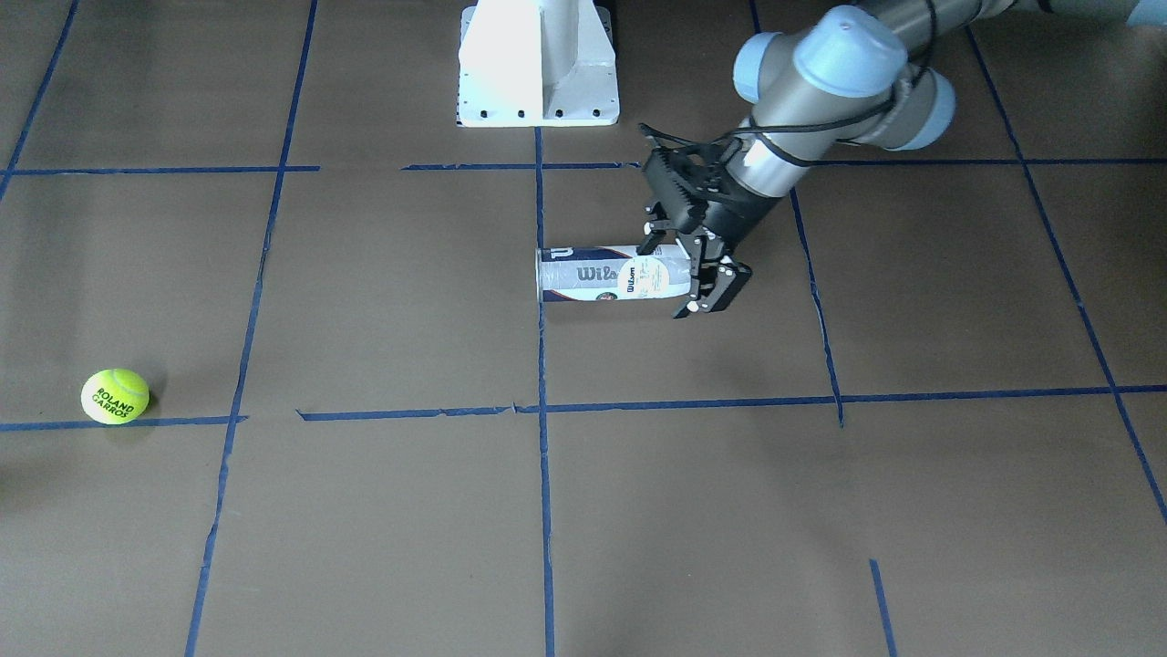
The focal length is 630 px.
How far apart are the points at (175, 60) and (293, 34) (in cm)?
19.5
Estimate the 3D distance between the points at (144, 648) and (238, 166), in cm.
66.4
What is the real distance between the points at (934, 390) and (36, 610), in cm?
114.4
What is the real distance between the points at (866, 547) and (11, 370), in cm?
111.4
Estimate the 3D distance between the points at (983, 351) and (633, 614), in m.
0.615
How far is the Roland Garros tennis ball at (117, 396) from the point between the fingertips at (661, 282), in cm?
66.6
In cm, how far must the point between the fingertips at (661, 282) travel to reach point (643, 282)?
12.9
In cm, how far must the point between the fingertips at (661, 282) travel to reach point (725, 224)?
13.3
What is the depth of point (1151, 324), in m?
0.926
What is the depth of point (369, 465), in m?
0.791
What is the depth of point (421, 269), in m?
0.912
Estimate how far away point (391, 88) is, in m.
1.048
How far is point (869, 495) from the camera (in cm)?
80.7
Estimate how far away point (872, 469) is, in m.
0.818
